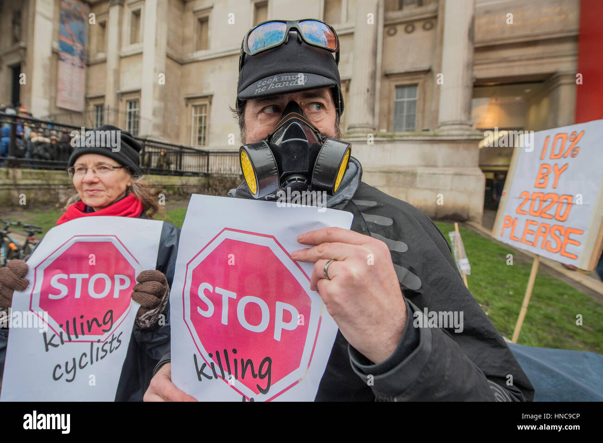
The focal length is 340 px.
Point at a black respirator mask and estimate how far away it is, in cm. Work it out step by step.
Location: (294, 158)
Endpoints: (241, 164), (349, 152)
Apparent size = √((349 − 241)² + (164 − 152)²) = 109 px
Actual size ≈ 18.1 cm
Depth = focal length × actual size ÷ apparent size = 340 × 18.1 ÷ 109 = 56.5 cm
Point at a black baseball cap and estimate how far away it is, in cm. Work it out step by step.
Location: (288, 72)
Endpoints: (239, 74), (337, 69)
Apparent size = √((337 − 239)² + (74 − 69)²) = 98 px
Actual size ≈ 17.9 cm
Depth = focal length × actual size ÷ apparent size = 340 × 17.9 ÷ 98 = 62.1 cm
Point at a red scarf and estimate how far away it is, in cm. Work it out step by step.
Location: (112, 210)
Endpoints: (58, 218), (142, 205)
Apparent size = √((142 − 58)² + (218 − 205)²) = 85 px
Actual size ≈ 21.9 cm
Depth = focal length × actual size ÷ apparent size = 340 × 21.9 ÷ 85 = 87.6 cm
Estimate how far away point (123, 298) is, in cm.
69.6
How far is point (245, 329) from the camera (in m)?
0.517
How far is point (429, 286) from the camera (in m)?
0.494
